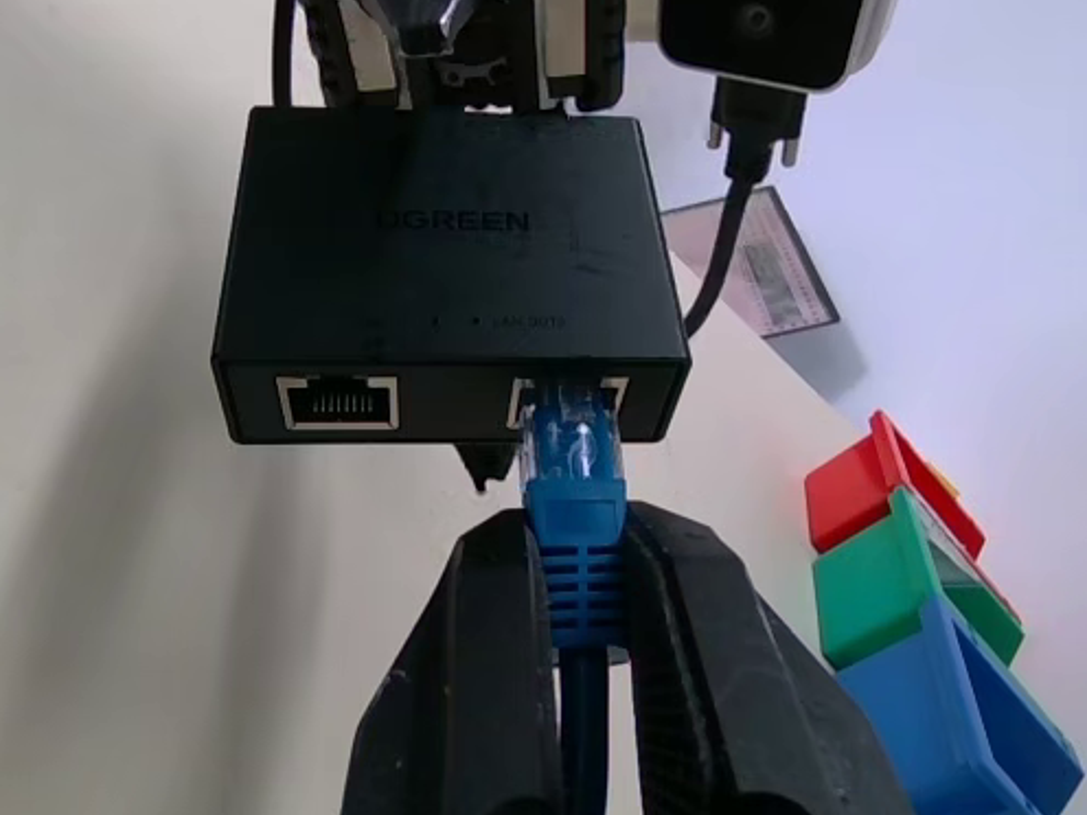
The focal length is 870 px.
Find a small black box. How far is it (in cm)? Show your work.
Location: (428, 263)
Opposite edges: (226, 274), (671, 274)
Apparent span = 671 - 226 = 445 px
Actual span ≈ 6.2 cm
Distance = focal length × actual span / apparent span = 870 × 6.2 / 445 = 12.1 cm
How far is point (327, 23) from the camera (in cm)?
15.2
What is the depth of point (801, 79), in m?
0.160
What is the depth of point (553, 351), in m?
0.113
